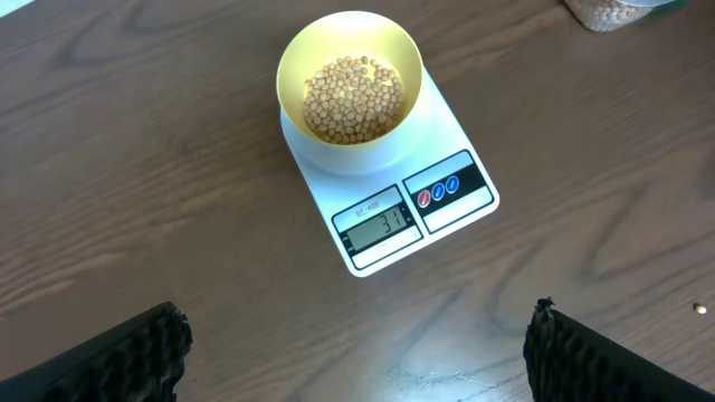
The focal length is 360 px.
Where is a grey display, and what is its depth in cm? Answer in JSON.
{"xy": [380, 219], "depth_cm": 32.8}
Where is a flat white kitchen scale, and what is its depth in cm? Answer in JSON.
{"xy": [440, 127], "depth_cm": 33.7}
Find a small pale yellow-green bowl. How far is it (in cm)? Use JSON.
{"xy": [289, 67], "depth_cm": 30.5}
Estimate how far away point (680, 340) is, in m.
0.304
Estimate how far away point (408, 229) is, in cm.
32.7
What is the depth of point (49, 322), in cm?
35.5
